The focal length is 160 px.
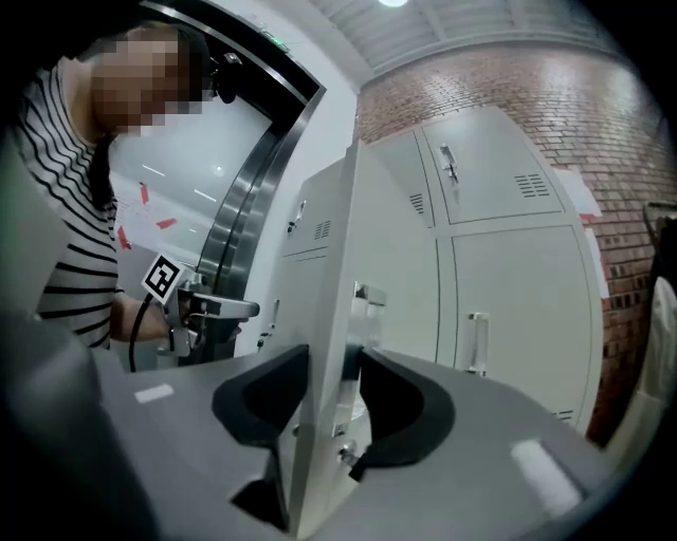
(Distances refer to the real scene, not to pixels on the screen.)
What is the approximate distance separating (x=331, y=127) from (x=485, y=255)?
154.3 cm

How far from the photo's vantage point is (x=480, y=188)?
0.253m

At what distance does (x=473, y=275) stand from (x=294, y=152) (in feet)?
3.316

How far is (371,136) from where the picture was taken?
4.023 feet

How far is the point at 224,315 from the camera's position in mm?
198

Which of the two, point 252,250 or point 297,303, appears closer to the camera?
point 297,303

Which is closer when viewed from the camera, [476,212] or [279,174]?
[476,212]

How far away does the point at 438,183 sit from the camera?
0.321m

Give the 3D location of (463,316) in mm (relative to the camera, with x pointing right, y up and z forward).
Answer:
(207, -80, 221)

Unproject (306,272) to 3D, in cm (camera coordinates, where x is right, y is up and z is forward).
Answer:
(-10.8, -1.2, 51.3)

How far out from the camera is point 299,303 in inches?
18.96

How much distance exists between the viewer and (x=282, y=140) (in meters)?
0.733

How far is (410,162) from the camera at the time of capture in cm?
39.0

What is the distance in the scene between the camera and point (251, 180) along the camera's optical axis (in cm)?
76.4

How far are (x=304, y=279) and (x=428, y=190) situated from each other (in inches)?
17.07

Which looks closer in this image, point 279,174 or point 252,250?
point 252,250

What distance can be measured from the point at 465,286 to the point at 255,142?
1.264 m

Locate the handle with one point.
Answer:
(365, 305)
